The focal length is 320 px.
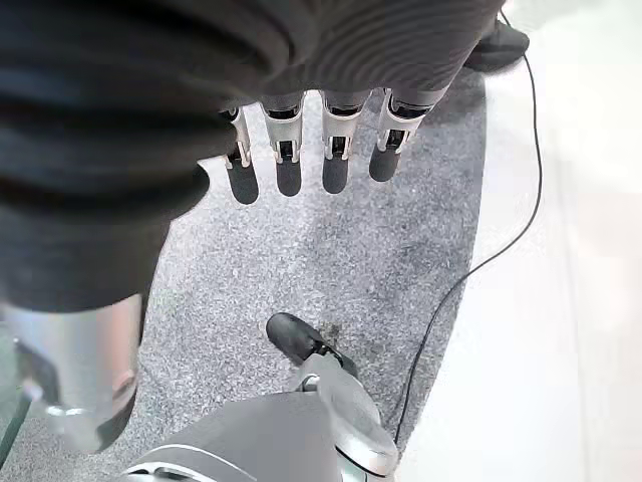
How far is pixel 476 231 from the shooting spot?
2.330ft

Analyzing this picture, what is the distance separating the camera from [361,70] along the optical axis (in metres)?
0.086

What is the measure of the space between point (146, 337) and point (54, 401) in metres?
0.592

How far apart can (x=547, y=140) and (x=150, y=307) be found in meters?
0.990

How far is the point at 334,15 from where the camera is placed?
0.218 feet

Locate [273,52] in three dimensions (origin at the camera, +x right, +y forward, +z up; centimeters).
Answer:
(-0.7, 6.7, 4.3)

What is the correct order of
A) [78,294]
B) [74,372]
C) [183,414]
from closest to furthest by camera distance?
1. [78,294]
2. [74,372]
3. [183,414]

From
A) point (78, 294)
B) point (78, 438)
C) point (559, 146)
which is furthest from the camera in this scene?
point (559, 146)

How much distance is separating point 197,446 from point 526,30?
48.81 inches

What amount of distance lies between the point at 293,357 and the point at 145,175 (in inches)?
23.03

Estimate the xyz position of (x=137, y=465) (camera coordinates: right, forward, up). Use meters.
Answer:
(-0.078, 0.150, -0.098)

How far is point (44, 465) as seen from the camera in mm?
571

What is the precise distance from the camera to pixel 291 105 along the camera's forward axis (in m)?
0.111

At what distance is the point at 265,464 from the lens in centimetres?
14.8

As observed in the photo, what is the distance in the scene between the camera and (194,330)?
0.635 m

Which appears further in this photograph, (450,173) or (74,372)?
(450,173)

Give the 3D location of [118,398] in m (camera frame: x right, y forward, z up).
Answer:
(-0.065, 0.113, -0.050)

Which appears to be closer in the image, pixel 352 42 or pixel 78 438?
pixel 352 42

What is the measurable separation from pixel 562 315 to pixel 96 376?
2.740ft

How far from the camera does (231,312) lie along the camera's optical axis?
64.7 centimetres

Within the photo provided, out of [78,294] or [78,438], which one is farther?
[78,438]

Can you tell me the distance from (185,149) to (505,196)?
834 mm

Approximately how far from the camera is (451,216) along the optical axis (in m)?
0.718
